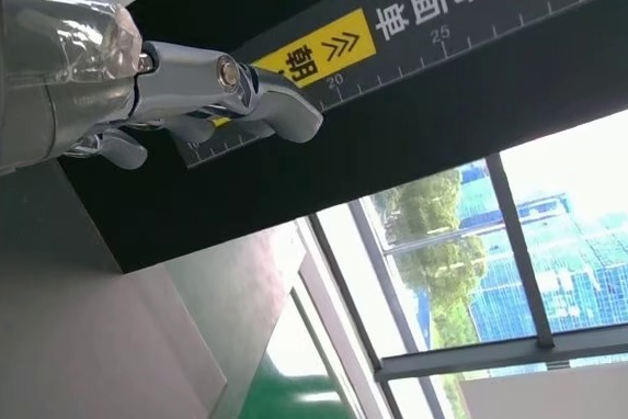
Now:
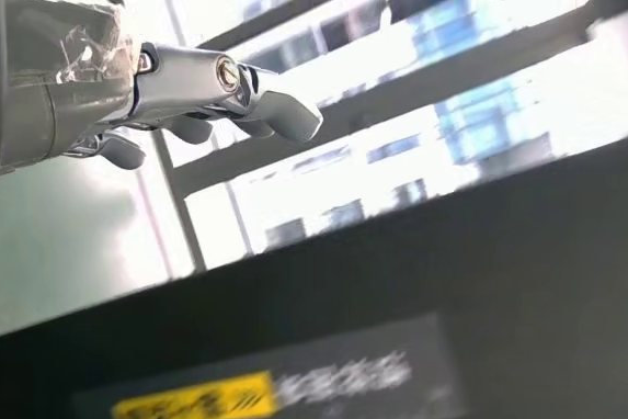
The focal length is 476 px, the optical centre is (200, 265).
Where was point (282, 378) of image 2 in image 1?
[382, 8]
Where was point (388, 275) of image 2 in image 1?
out of view
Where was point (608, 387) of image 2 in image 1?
out of view
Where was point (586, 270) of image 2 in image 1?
out of view
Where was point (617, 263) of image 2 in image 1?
out of view
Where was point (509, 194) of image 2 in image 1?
out of view
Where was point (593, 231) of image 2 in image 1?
out of view
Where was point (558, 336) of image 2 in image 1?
out of view
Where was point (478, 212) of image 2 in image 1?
out of view
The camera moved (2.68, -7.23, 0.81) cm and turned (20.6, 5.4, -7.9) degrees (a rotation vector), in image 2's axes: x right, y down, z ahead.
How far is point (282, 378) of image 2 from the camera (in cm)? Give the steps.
Match in image 1: (382, 8)
Lens distortion: small
Without the rotation = (382, 8) rotated by (-20.6, -5.4, 7.9) degrees = (334, 224)
Parallax in y = 224 - 378 = -154 px
Pixels from centre = 224 - 265 = -41 px
Depth = (focal length * move down - pixels from centre * move ahead) / parallax = (476 * (-7.23) - (-41) * 0.81) / (-154) = (-3441.48 - (-33.21)) / (-154) = -3408.27 / (-154) = 22.1 cm
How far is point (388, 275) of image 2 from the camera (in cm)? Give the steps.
Match in image 1: out of view, so can't triangulate
Depth by eye ~ 19.6 cm
